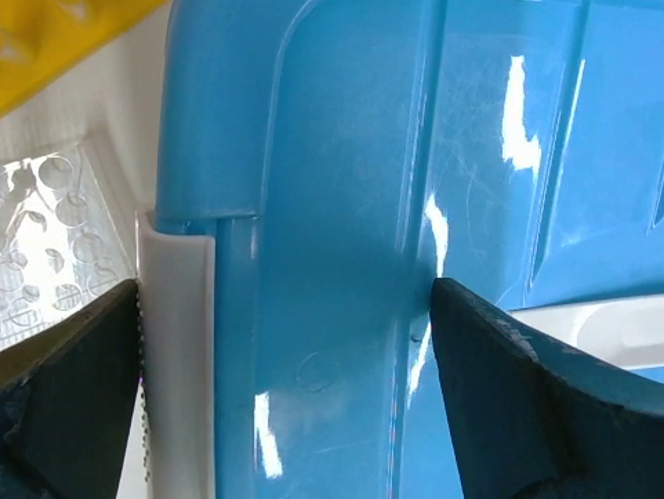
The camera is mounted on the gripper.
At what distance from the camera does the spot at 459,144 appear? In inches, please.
5.2 in.

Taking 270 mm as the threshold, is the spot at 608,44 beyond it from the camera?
No.

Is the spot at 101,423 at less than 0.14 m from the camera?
Yes.

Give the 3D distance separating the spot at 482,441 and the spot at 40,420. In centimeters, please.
7.5 cm.

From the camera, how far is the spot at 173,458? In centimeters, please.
12.6 cm.

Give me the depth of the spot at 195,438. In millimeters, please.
125 mm.

